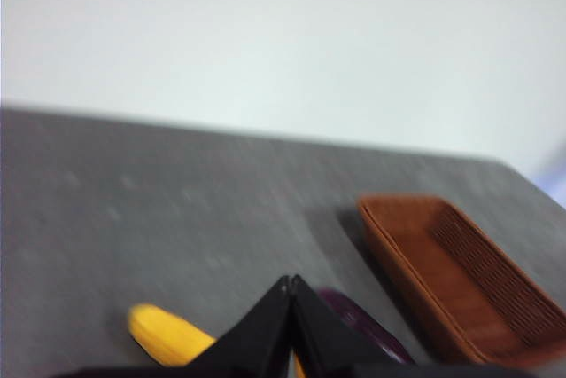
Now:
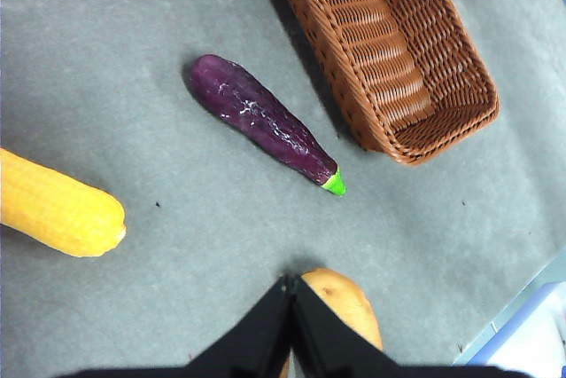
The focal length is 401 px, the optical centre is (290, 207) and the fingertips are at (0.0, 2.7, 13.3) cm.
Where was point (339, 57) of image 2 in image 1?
[423, 294]
